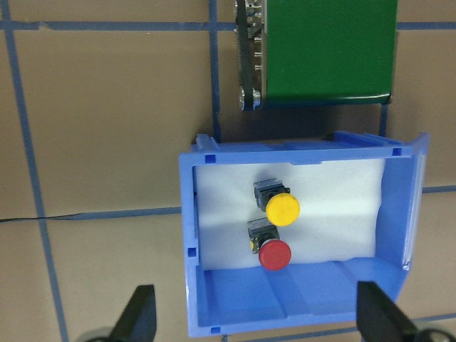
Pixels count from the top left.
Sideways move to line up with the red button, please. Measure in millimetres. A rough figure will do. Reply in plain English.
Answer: The sideways correction needed to align the end effector with the red button is 43 millimetres right.
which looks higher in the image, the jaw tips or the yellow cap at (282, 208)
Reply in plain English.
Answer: In the image, the yellow cap at (282, 208) appears higher than the jaw tips.
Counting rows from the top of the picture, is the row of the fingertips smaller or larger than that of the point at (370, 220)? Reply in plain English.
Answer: The row number is larger for the fingertips.
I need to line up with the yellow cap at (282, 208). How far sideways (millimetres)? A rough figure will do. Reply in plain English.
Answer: Compared with the fingertips, the yellow cap at (282, 208) sits off to the side by 49 millimetres right.
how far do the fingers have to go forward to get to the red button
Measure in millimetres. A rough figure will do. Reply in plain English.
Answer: The forward distance from the fingertips along the approach axis to the red button is 242 millimetres.
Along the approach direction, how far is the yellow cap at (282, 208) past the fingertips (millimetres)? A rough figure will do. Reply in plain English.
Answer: For the fingertips to be even with the yellow cap at (282, 208), the arm must advance 222 millimetres.
